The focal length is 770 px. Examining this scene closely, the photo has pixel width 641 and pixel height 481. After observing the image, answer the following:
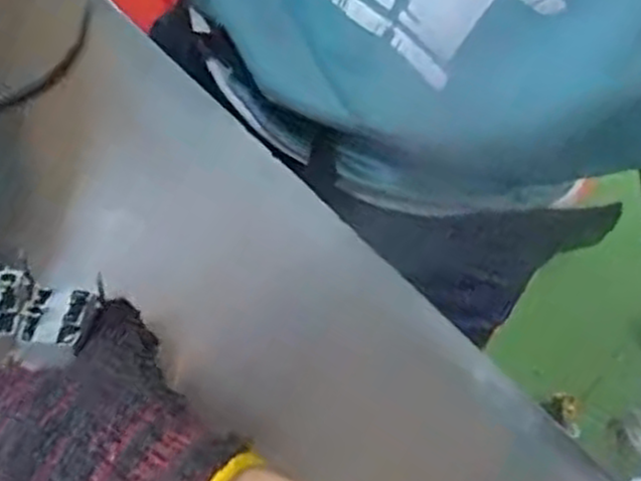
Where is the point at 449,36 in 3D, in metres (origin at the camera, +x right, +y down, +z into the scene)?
(0.048, -0.077, 0.298)

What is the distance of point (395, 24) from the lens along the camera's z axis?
316 mm

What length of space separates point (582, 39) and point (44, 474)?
214mm

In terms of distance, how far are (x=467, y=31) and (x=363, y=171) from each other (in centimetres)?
17.6

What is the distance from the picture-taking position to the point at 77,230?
1.408 feet

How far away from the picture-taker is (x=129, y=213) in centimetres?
43.8

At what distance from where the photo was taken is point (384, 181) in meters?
0.458

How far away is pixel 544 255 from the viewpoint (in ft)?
1.781

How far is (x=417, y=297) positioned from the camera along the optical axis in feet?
1.260

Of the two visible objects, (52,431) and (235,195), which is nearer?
(52,431)

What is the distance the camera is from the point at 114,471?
0.197 metres

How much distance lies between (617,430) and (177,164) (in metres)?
0.710

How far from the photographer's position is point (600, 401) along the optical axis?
38.65 inches

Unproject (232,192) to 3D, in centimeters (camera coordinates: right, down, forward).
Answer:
(-5.3, -2.8, 45.0)

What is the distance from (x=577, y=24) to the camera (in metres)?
0.257

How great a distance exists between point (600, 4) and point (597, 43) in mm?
17

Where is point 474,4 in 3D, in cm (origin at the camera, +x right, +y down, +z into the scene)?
(5.3, -8.2, 27.5)

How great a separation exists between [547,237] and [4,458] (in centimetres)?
41.9

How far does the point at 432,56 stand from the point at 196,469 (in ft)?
0.638
